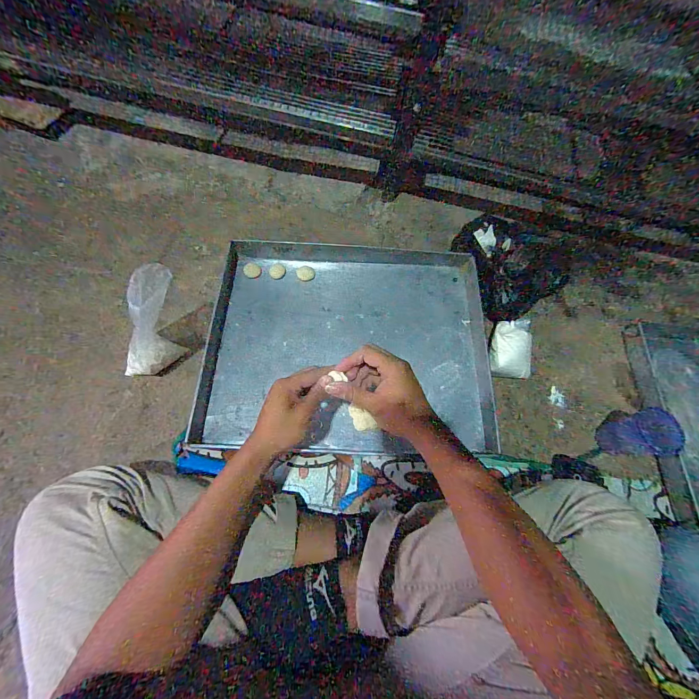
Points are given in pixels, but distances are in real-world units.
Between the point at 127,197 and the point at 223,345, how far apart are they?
45.6 cm

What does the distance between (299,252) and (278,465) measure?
17.43 inches

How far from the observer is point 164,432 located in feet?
1.917

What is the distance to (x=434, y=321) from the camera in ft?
2.291

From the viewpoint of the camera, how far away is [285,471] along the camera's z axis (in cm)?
54.9

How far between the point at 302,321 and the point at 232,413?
0.727 feet

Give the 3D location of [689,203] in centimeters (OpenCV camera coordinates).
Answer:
(51.5, -22.1, 50.6)

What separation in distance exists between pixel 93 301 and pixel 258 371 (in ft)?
1.220

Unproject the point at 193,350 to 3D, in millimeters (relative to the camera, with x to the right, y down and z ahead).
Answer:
(-299, 3, 642)

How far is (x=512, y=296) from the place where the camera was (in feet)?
2.302

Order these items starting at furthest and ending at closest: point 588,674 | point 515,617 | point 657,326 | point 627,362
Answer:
point 627,362, point 657,326, point 515,617, point 588,674

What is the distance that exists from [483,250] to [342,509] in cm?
58.9

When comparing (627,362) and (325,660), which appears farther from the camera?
(627,362)

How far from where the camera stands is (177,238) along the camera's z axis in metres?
0.753

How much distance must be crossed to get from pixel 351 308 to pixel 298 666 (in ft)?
1.785

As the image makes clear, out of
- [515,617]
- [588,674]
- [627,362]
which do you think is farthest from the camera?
[627,362]

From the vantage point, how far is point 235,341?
0.648 meters

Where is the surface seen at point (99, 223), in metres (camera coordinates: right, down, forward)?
(-0.539, -0.273, 0.721)

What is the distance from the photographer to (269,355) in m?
0.650

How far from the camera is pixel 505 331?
63.9 cm

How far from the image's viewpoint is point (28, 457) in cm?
55.9

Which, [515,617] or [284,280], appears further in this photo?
[284,280]

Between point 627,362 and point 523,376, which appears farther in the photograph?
point 627,362
